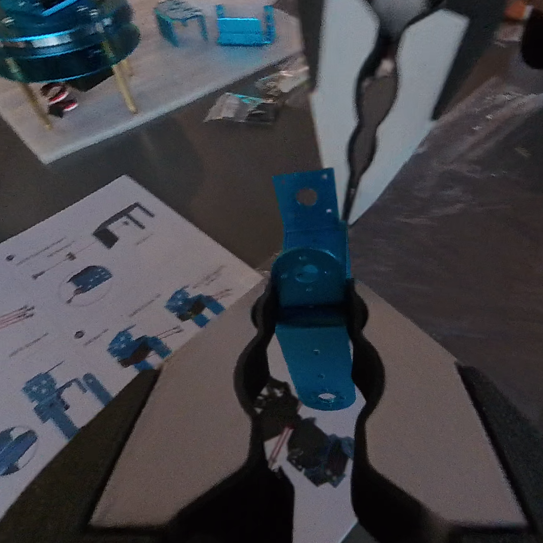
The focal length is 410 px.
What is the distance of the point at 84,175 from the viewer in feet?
1.146

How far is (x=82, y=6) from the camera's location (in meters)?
0.351

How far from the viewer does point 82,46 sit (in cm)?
33.7

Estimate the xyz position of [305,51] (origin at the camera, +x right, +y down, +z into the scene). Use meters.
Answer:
(0.018, -0.099, 0.205)

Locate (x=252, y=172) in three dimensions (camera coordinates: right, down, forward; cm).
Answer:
(-1.1, -7.1, 33.1)

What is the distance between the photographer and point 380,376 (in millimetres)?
88

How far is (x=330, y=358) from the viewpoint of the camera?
0.480ft

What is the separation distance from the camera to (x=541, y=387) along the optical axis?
0.190 meters

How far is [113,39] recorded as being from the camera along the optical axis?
1.181 feet

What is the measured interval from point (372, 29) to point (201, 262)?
158mm

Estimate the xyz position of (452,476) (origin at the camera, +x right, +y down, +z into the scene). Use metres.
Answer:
(0.031, 0.035, 0.062)

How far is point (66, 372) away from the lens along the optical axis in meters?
0.229

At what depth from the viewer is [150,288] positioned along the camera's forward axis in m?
0.264
